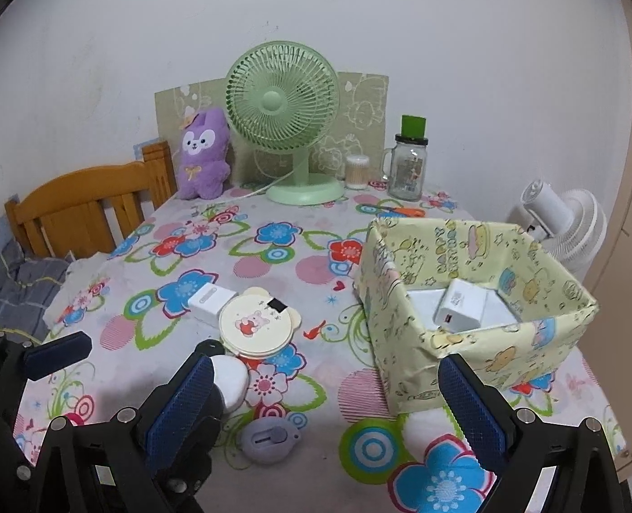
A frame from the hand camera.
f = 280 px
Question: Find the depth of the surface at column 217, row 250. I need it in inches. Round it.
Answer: 16 inches

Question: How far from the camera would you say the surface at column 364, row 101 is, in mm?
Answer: 596 millimeters

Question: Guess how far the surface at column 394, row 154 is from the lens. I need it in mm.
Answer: 552 millimeters

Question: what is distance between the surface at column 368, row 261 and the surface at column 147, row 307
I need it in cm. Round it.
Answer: 27 centimeters

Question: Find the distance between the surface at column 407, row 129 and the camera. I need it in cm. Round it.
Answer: 51 centimeters

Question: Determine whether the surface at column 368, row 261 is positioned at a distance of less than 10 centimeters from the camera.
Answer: no

